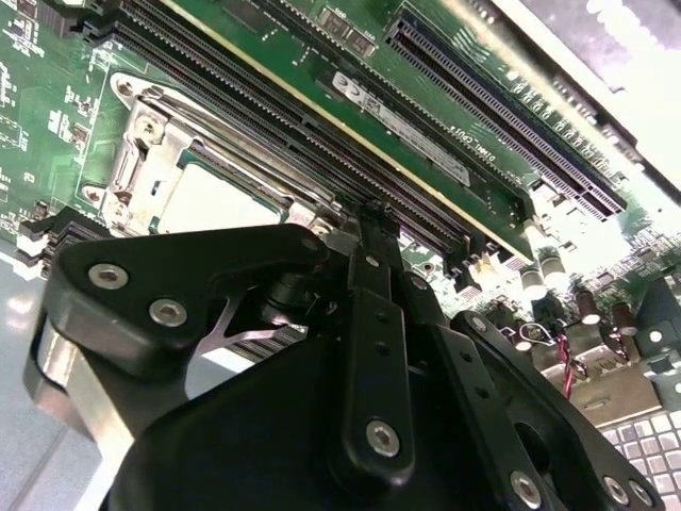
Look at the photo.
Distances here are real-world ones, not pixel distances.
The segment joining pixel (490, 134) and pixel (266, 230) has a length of 0.07 m.
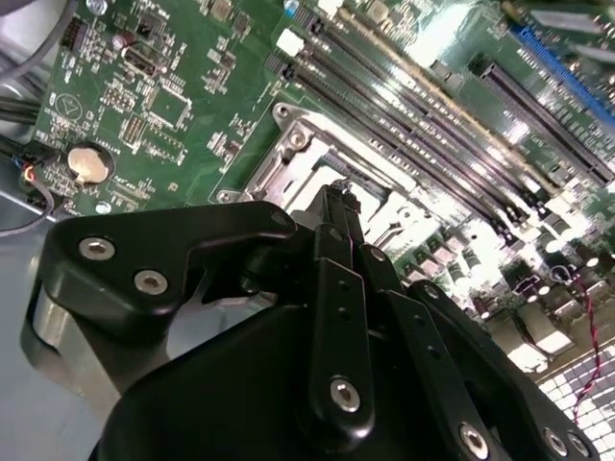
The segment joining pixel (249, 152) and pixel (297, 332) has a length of 0.13 m.
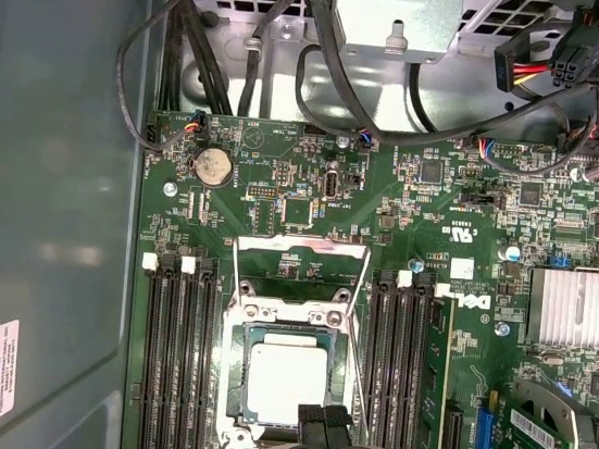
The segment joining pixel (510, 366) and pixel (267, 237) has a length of 0.16 m.
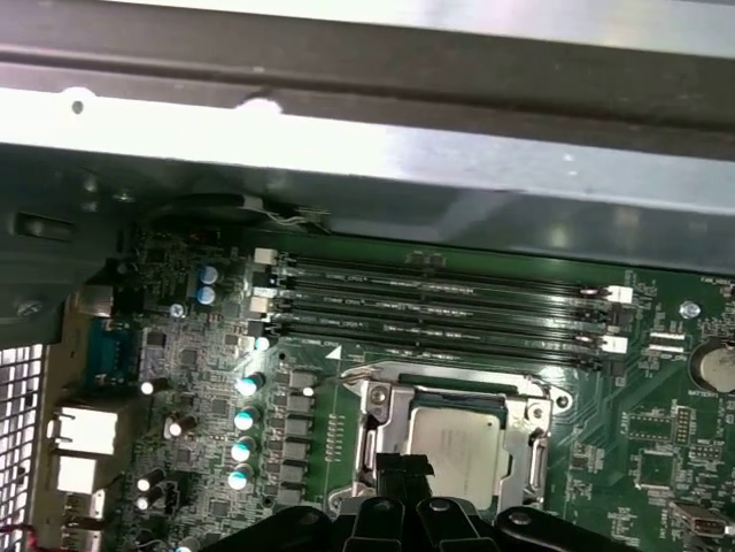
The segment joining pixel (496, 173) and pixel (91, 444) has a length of 0.19 m.
